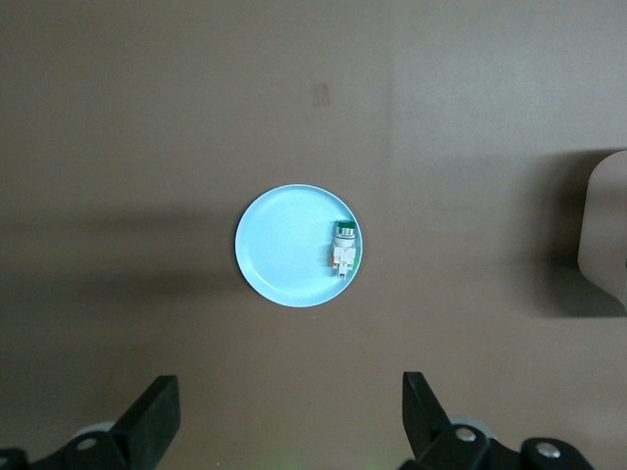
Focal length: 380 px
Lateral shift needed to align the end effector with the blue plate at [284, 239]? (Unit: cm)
3.8 cm to the left.
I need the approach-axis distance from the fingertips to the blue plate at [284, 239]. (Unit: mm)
406 mm.
